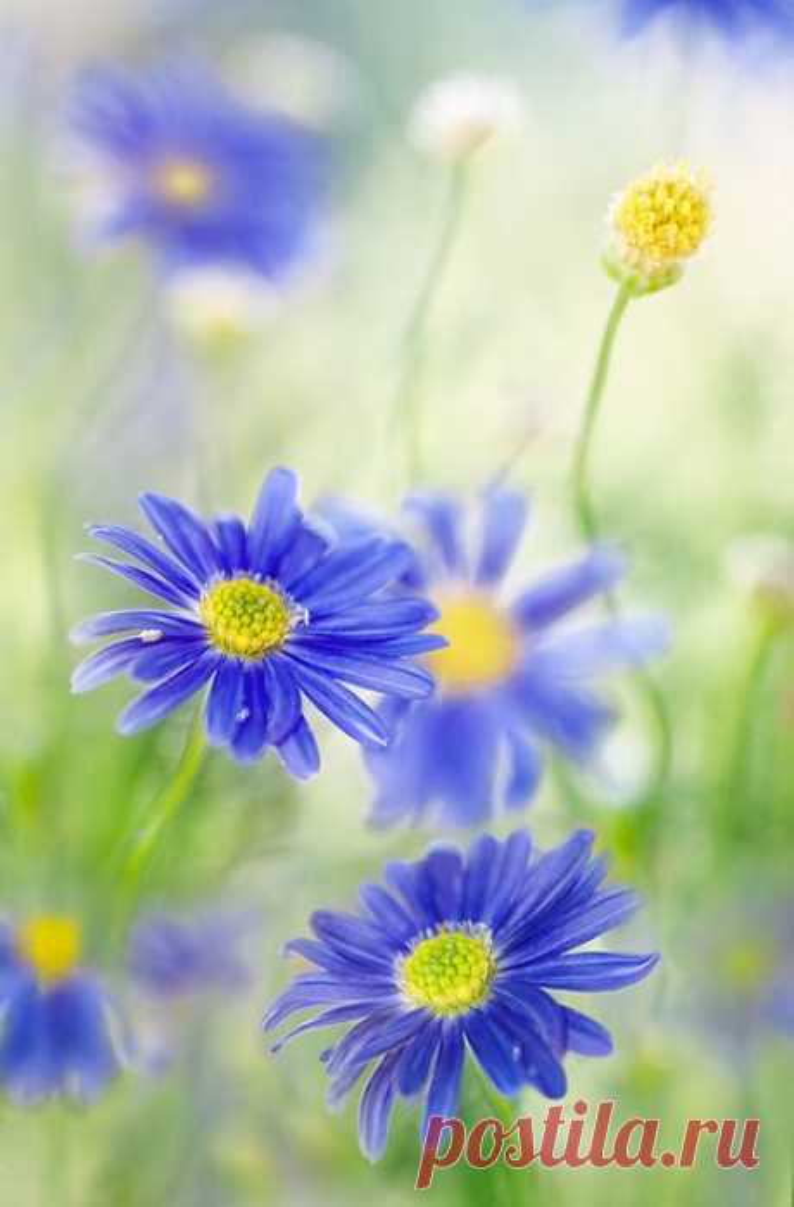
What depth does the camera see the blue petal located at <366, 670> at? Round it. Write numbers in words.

twenty-one centimetres

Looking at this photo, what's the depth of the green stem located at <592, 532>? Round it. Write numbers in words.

twenty-three centimetres

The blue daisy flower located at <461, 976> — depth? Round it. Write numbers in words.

twenty-one centimetres

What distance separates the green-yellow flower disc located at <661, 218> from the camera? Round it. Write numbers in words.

twenty-two centimetres

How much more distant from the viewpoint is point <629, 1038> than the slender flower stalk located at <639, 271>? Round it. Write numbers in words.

four centimetres

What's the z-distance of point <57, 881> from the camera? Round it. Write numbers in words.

twenty-seven centimetres

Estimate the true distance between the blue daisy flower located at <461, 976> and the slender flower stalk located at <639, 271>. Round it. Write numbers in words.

six centimetres

